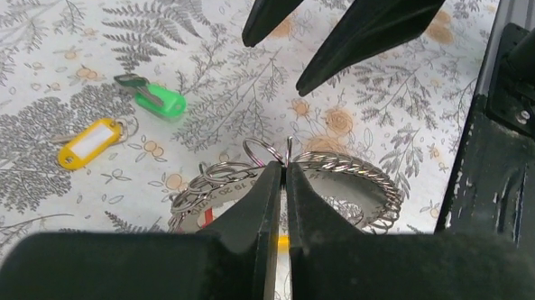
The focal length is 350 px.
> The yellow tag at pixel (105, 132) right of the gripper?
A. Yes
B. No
B
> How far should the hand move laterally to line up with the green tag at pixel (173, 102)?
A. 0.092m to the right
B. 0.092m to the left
B
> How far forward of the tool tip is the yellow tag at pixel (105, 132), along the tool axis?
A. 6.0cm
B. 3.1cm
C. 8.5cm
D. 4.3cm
C
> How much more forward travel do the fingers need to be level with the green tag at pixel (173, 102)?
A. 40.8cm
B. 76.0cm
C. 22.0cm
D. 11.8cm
D
